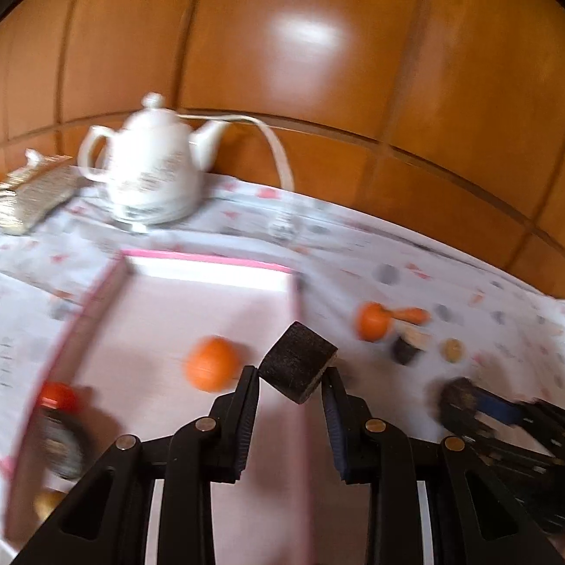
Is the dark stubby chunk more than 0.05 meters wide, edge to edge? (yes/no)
no
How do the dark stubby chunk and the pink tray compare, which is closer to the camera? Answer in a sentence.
The dark stubby chunk is in front.
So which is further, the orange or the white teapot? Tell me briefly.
Probably the white teapot.
